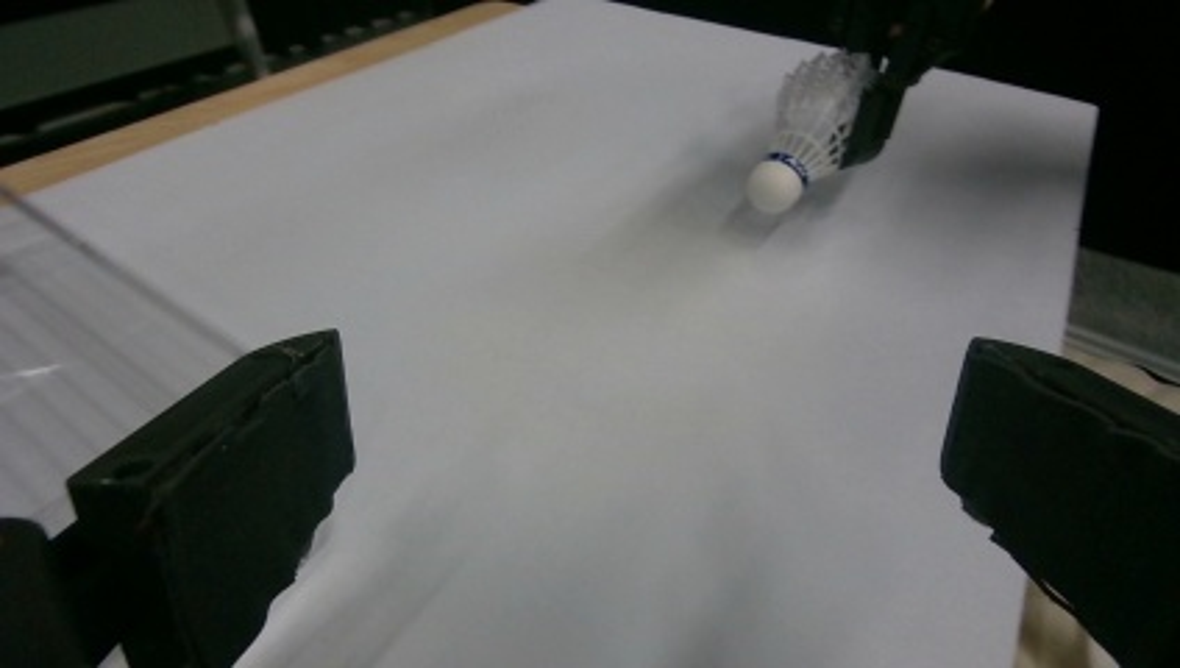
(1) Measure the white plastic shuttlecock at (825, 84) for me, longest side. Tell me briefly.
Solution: About 0.086 meters, I think.
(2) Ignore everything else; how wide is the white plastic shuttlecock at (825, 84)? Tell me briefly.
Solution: About 0.036 meters.
